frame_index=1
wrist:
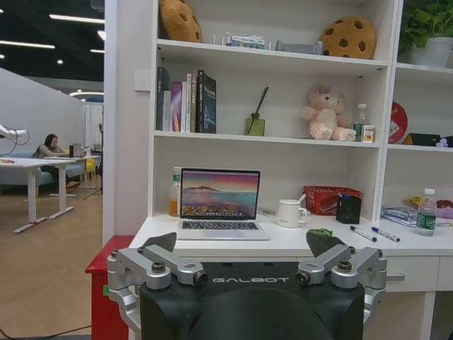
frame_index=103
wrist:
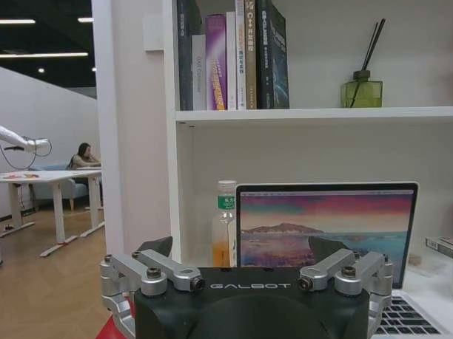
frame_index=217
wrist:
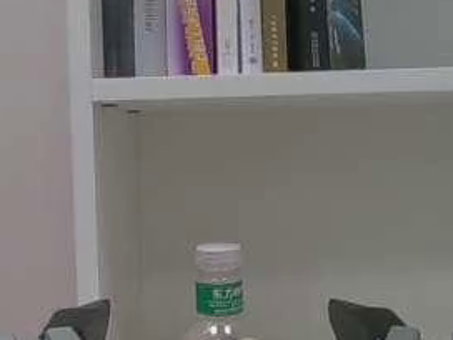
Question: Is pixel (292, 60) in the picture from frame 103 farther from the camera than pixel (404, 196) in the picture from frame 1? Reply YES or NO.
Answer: NO.

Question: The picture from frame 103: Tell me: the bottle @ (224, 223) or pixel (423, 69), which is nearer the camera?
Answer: bottle @ (224, 223)

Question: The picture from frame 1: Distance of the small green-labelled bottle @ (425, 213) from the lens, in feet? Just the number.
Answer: 3

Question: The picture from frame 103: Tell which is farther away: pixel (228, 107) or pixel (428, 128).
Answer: pixel (428, 128)

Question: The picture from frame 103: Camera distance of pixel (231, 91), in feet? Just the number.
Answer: 2

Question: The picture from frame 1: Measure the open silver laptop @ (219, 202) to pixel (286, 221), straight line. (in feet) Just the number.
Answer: 1

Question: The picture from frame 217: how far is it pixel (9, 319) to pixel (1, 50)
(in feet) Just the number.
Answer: 1

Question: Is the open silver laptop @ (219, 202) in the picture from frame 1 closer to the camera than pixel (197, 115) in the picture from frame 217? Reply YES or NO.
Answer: NO.

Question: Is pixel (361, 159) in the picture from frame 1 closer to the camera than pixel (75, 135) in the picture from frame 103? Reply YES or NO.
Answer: YES.

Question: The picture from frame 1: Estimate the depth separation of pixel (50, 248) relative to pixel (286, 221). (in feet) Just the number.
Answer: 5

